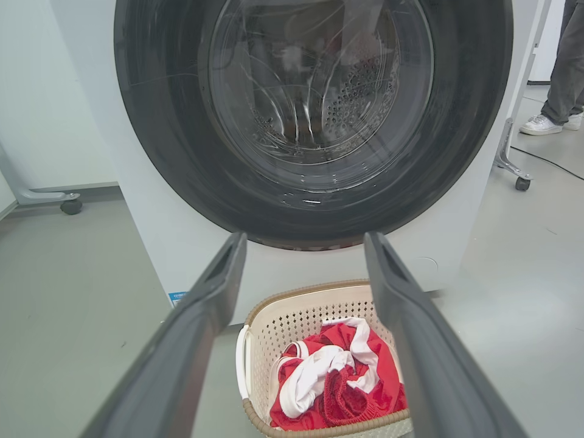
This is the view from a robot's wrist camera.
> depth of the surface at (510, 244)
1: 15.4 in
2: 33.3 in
2: 33.3 in
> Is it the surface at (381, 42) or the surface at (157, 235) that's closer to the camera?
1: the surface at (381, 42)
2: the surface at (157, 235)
1: the surface at (381, 42)
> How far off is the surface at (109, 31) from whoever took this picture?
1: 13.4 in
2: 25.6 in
1: 13.4 in
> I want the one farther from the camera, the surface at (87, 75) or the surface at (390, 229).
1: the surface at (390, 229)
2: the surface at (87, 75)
1: the surface at (390, 229)
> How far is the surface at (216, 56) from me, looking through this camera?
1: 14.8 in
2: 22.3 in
1: 14.8 in
